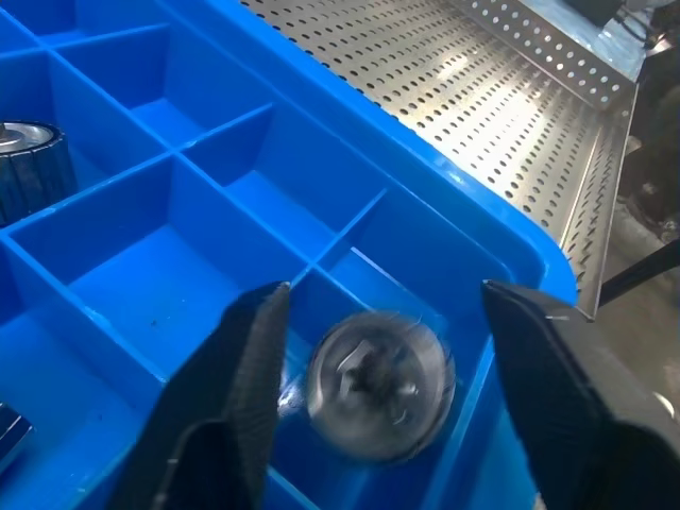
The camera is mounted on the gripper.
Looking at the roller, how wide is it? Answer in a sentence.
It measures about 3.6 centimeters.
